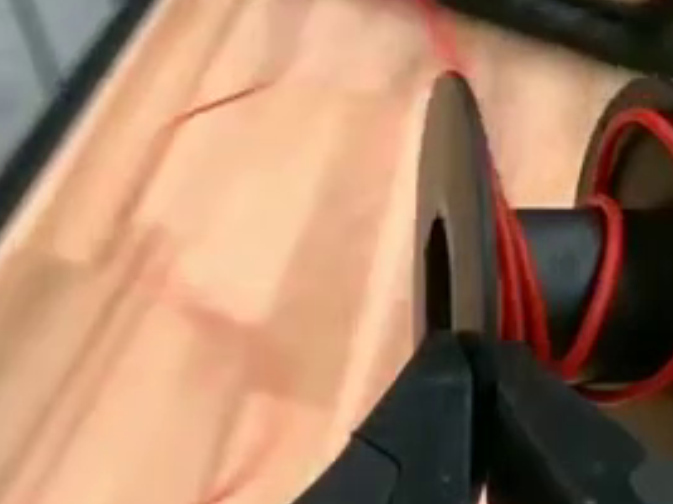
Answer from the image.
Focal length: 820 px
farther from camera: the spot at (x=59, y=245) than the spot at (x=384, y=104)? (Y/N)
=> N
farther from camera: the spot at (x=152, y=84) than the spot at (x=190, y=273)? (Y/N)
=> Y
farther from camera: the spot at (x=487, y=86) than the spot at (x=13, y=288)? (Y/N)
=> Y
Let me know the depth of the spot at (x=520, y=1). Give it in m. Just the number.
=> 0.589
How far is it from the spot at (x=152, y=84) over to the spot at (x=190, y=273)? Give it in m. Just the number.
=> 0.138
